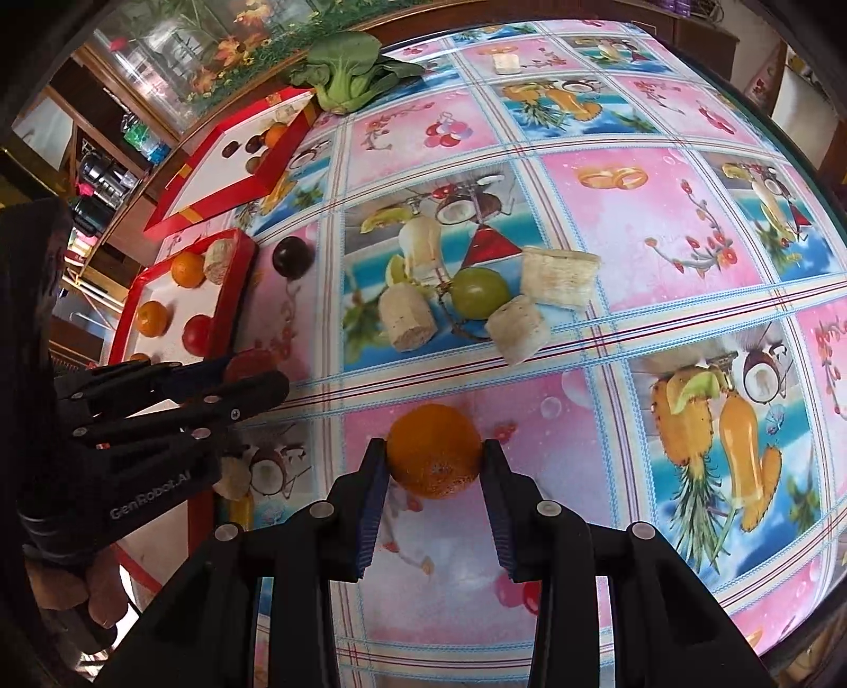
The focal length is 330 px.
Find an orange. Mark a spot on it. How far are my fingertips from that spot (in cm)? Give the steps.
Where the fingertips would meet: pixel (434, 454), depth ~ 12.9 cm
Orange: pixel (434, 450), depth ~ 10.3 cm
Ahead = object depth - fingertip depth = 10.3 - 12.9 = -2.6 cm
Right of the fingertips ~ 0.0 cm
Down from the fingertips ~ -0.8 cm
Straight-line distance = sqrt(ahead**2 + right**2 + down**2) = sqrt((-2.6)**2 + 0.0**2 + (-0.8)**2) = 2.7 cm
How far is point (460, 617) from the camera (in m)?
0.118
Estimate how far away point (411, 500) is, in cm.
14.4
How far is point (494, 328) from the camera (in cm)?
13.4
